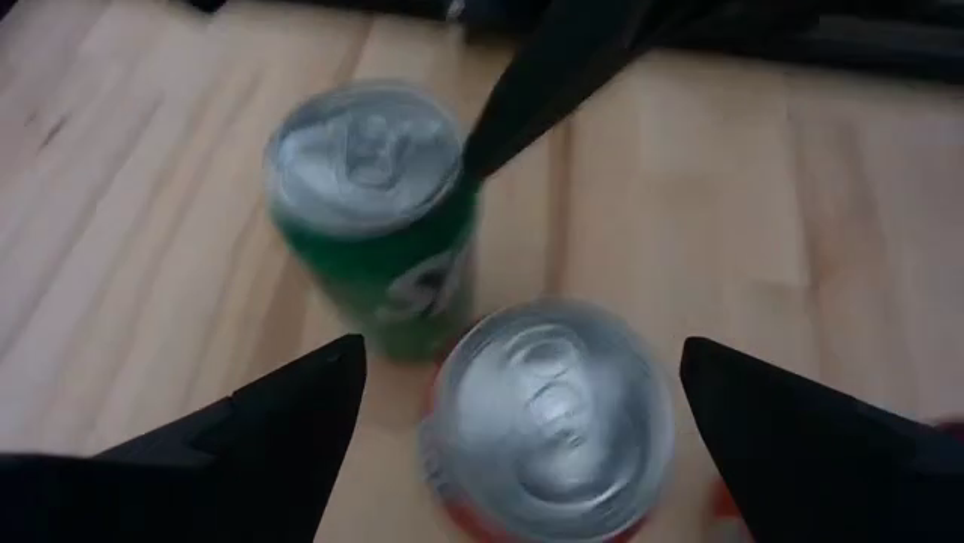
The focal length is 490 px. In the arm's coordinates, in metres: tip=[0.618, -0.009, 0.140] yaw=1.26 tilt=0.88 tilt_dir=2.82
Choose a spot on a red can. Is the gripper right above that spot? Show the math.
Red can: pixel (546, 415)
Spot straight below the gripper: (528, 371)
Offset right in the image ≈ 0.004 m
Offset up in the image ≈ -0.009 m
Image right, in the arm's axes = (cos(yaw), sin(yaw)) = (cos(1.26), sin(1.26)) = (0.306, 0.952)
Image up, in the arm's axes = (-sin(yaw), cos(yaw)) = (-0.952, 0.306)
Move = offset right * image right + offset up * image up = 0.004 * (0.306, 0.952) + (-0.009) * (-0.952, 0.306) = (0.010, 0.001) m
Target = tip + move = (0.618, -0.009) + (0.010, 0.001) = (0.628, -0.008) m
Length of the move = sqrt(0.010^2 + 0.001^2) = 0.010 m
Lined up (within 0.02 m)? 0.010 < 0.02, so yes
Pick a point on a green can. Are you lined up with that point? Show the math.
Green can: pixel (374, 219)
Spot straight below the gripper: (528, 371)
Offset right in the image ≈ -0.041 m
Offset up in the image ≈ 0.042 m
Image right, in the arm's axes = (cos(yaw), sin(yaw)) = (cos(1.26), sin(1.26)) = (0.306, 0.952)
Image up, in the arm's axes = (-sin(yaw), cos(yaw)) = (-0.952, 0.306)
Move = offset right * image right + offset up * image up = -0.041 * (0.306, 0.952) + 0.042 * (-0.952, 0.306) = (-0.053, -0.026) m
Target = tip + move = (0.618, -0.009) + (-0.053, -0.026) = (0.565, -0.035) m
Length of the move = sqrt((-0.053)^2 + (-0.026)^2) = 0.059 m
Lined up (within 0.02 m)? 0.059 >= 0.02, so no
